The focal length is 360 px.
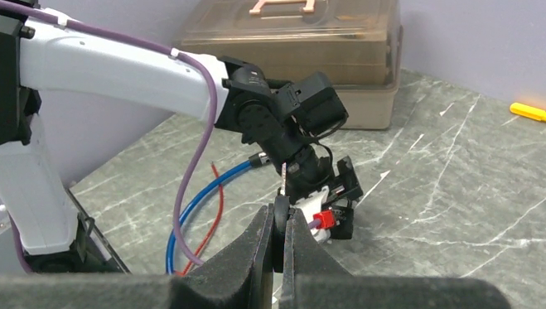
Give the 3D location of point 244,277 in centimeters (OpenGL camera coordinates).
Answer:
(-0.6, -2.6, -7.4)

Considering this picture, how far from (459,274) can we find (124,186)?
636mm

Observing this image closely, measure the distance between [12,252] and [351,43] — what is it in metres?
0.72

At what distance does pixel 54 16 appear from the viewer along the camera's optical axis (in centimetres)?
33.3

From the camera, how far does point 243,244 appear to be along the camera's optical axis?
0.10 meters

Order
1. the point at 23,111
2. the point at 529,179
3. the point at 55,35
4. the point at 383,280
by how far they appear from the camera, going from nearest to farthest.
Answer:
the point at 383,280
the point at 55,35
the point at 23,111
the point at 529,179

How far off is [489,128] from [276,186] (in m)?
0.41

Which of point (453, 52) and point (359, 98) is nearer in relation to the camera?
point (359, 98)

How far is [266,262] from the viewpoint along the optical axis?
0.09 meters

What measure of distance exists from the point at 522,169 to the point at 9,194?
2.393 ft

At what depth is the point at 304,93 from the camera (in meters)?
0.43

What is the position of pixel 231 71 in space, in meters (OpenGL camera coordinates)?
(-0.046, 0.093, -0.413)

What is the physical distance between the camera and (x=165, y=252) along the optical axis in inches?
24.54

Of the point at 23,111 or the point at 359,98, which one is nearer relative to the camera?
the point at 23,111

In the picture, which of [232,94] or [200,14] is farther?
[200,14]

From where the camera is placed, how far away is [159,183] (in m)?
0.74

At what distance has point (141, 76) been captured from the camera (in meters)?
0.35

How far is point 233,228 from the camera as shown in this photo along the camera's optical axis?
2.053 feet

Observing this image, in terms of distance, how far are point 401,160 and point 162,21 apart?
22.85 inches

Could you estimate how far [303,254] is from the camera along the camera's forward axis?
0.09 m

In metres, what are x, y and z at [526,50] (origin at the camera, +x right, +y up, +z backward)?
(0.440, 0.181, -0.599)

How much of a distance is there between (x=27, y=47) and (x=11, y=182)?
0.17m

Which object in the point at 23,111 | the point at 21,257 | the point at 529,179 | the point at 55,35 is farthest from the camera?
the point at 529,179
